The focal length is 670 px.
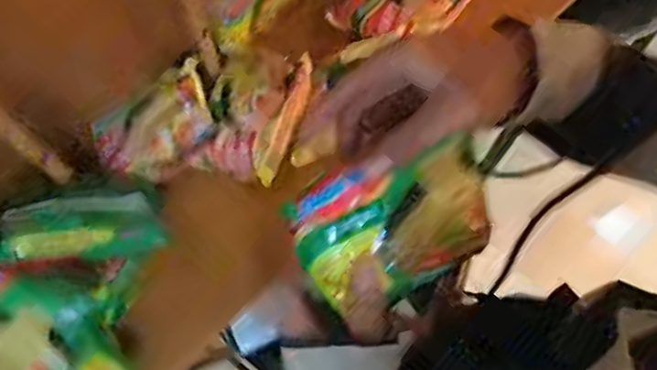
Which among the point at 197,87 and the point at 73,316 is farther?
the point at 197,87

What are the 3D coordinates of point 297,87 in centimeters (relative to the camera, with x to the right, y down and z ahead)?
(-2.9, -9.1, 62.6)

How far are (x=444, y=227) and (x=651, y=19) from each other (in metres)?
0.681

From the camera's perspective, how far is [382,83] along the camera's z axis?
1.317 feet

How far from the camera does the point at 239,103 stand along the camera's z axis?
0.639 metres

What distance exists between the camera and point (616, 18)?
95.1 cm

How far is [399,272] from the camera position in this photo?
408 millimetres

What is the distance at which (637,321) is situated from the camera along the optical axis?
40.2cm

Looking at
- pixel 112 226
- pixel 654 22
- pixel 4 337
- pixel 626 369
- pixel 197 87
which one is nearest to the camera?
pixel 626 369

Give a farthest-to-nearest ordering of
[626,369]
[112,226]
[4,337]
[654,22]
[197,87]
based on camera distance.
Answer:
[654,22] > [197,87] > [112,226] > [4,337] > [626,369]

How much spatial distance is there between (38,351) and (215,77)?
29.0cm

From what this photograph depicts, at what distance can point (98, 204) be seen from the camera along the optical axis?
56.4cm

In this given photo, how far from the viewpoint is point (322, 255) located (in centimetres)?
40.5

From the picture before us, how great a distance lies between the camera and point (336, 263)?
1.325 ft

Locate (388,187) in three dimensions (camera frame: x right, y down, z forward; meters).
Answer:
(0.036, 0.001, 0.404)

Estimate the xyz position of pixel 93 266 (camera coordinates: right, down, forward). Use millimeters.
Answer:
(-192, 67, 547)

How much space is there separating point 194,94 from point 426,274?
31.0cm

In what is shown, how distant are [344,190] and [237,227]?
35.6cm

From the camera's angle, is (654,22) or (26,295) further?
(654,22)

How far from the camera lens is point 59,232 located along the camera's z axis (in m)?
0.543

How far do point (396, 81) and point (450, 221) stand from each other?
93mm

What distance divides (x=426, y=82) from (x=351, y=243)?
0.346 feet

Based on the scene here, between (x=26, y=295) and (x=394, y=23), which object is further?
(x=394, y=23)
